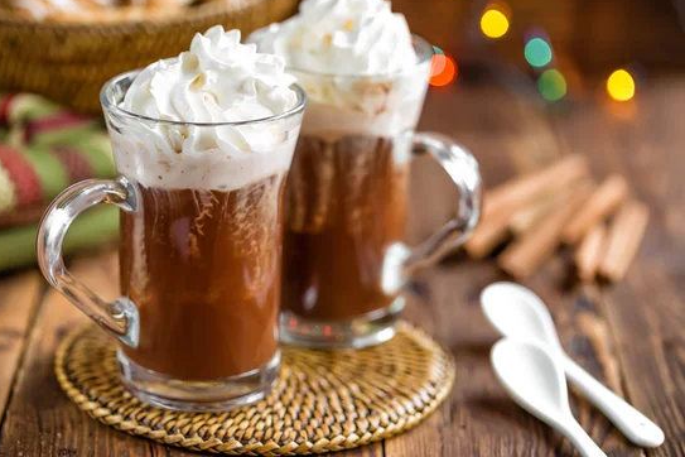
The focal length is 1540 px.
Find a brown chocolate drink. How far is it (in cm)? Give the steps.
Location: (203, 278)
Edge pixels: (193, 379), (211, 189)
Apparent span = √((211 - 193)² + (379 - 189)²) = 191 px
Real span ≈ 7.7 cm
Distance = focal length × real span / apparent span = 1540 × 7.7 / 191 = 62.1 cm
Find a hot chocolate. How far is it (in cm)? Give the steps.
Location: (194, 224)
Edge pixels: (179, 405), (210, 30)
Apparent span = √((210 - 179)² + (405 - 30)²) = 376 px
Real span ≈ 15.1 cm
Distance = focal length × real span / apparent span = 1540 × 15.1 / 376 = 61.8 cm
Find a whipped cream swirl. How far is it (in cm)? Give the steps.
Location: (207, 116)
Edge pixels: (116, 149), (295, 78)
Apparent span = √((295 - 116)² + (149 - 78)²) = 193 px
Real span ≈ 7.5 cm
Distance = focal length × real span / apparent span = 1540 × 7.5 / 193 = 59.8 cm
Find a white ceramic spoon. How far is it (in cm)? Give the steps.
Location: (543, 333)
Edge pixels: (488, 285), (657, 446)
Apparent span = √((657 - 488)² + (446 - 285)²) = 233 px
Real span ≈ 10.7 cm
Distance = focal length × real span / apparent span = 1540 × 10.7 / 233 = 70.7 cm
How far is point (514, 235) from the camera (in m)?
0.844
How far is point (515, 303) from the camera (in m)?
0.722
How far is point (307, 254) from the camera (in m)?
0.689
